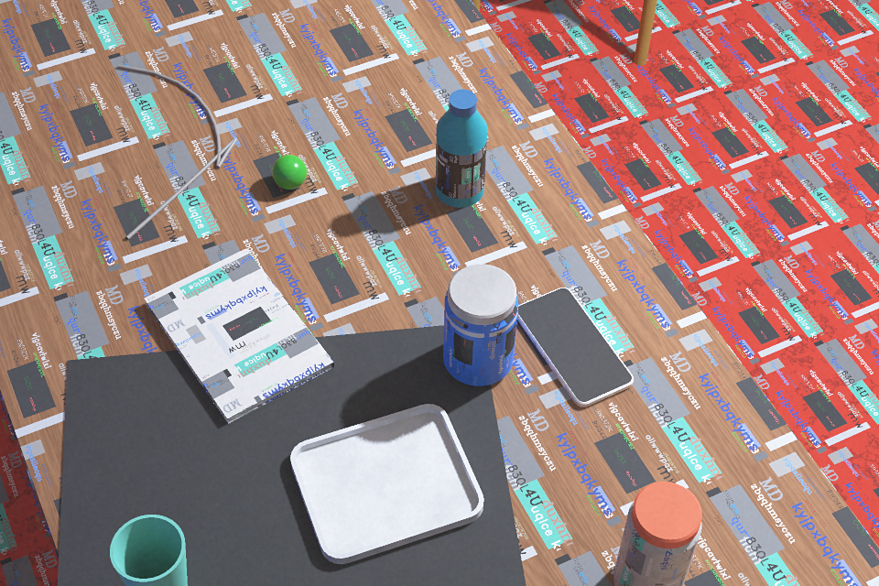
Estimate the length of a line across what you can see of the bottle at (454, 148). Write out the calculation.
Real size ≈ 5.5 cm
Edges: (436, 148), (485, 148)
Size in the image = 485 − 436 = 49 px
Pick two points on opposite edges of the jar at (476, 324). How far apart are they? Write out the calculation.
Real size ≈ 7.1 cm
Edges: (444, 324), (516, 326)
Size in the image = √((516 − 444)² + (326 − 324)²) = 72 px
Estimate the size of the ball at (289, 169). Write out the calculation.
Real size ≈ 3.8 cm
Edges: (289, 155), (289, 189)
Size in the image = 189 − 155 = 34 px
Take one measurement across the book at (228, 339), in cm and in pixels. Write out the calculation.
Real size ≈ 12.6 cm
Edges: (190, 366), (285, 300)
Size in the image = √((285 − 190)² + (366 − 300)²) = 116 px
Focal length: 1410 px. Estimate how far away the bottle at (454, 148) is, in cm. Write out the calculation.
Depth = focal length × real size / size in the image = 1410 × 5.5 / 49 = 158.3 cm
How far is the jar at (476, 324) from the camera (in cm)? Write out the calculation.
Depth = focal length × real size / size in the image = 1410 × 7.1 / 72 = 139.0 cm
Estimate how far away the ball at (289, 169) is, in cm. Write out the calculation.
Depth = focal length × real size / size in the image = 1410 × 3.8 / 34 = 157.6 cm
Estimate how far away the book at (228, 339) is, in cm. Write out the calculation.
Depth = focal length × real size / size in the image = 1410 × 12.6 / 116 = 153.2 cm
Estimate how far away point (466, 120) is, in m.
1.52
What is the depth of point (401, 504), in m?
1.37
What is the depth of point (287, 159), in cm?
160.4
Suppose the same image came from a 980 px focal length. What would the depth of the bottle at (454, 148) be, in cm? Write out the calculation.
Depth = focal length × real size / size in the image = 980 × 5.5 / 49 = 110.0 cm
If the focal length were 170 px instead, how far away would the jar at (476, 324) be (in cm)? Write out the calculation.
Depth = focal length × real size / size in the image = 170 × 7.1 / 72 = 16.8 cm
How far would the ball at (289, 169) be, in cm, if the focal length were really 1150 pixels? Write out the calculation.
Depth = focal length × real size / size in the image = 1150 × 3.8 / 34 = 128.5 cm
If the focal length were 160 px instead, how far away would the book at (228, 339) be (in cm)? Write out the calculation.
Depth = focal length × real size / size in the image = 160 × 12.6 / 116 = 17.4 cm
